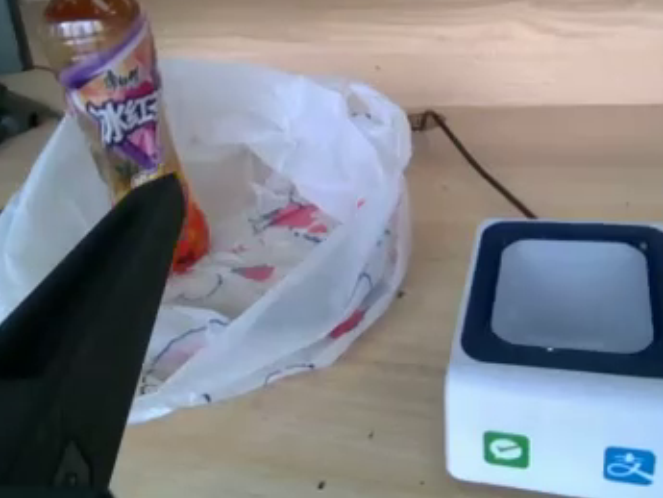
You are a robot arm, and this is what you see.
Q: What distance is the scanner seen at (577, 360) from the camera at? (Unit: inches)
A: 9.9 inches
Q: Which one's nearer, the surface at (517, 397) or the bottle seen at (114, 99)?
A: the surface at (517, 397)
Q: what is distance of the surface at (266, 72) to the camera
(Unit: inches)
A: 21.2 inches
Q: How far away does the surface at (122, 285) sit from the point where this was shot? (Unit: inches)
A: 3.7 inches
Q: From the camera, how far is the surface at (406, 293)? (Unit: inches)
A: 15.8 inches
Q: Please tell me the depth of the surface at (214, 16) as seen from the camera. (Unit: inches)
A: 27.5 inches
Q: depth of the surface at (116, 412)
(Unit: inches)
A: 3.7 inches
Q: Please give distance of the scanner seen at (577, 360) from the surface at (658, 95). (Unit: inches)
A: 17.1 inches
